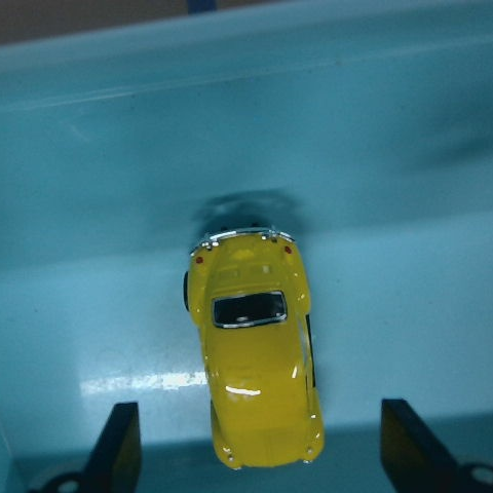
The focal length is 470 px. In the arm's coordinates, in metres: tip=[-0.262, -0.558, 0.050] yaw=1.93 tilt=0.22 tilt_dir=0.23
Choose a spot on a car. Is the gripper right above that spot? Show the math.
Car: at (247, 292)
Spot straight below the gripper: (257, 396)
Offset right in the picture ≈ -0.003 m
Offset up in the picture ≈ 0.040 m
Picture right, in the arm's axes = (cos(yaw), sin(yaw)) = (cos(1.93), sin(1.93)) = (-0.352, 0.936)
Picture up, in the arm's axes = (-sin(yaw), cos(yaw)) = (-0.936, -0.352)
Move = offset right × picture right + offset up × picture up = -0.003 × (-0.352, 0.936) + 0.040 × (-0.936, -0.352) = (-0.036, -0.017) m
Target = tip + move = (-0.262, -0.558) + (-0.036, -0.017) = (-0.298, -0.575) m
Length of the move = √((-0.036)² + (-0.017)²) = 0.040 m
Lined up (within 0.02 m)? 0.040 ≥ 0.02, so no
